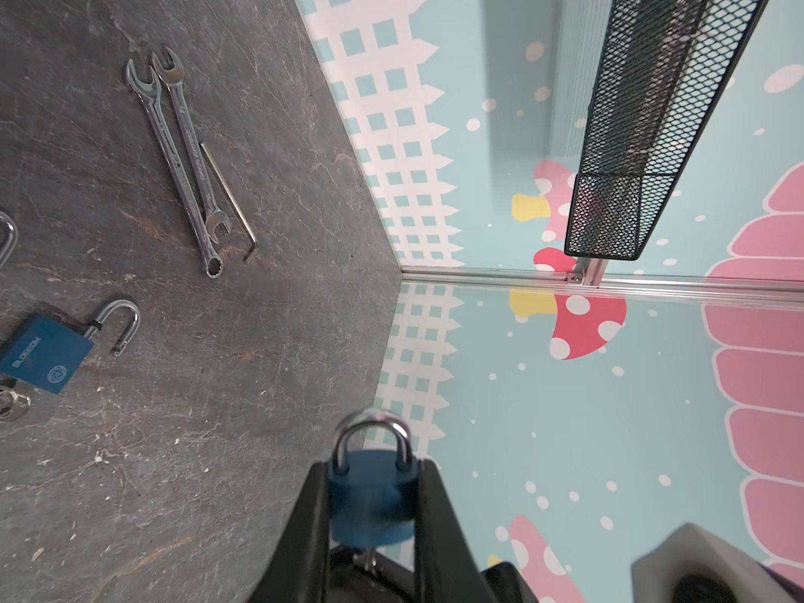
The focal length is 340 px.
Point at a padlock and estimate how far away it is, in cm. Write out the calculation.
Location: (372, 478)
Endpoints: (328, 480), (417, 476)
Size in pixels = sqrt((417 - 328)^2 + (480 - 476)^2) = 89 px
Physical size ≈ 2.3 cm
Depth = focal length * physical size / size in pixels = 340 * 2.3 / 89 = 8.8 cm
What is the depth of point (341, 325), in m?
0.59
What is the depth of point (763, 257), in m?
0.60
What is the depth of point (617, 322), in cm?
71.2
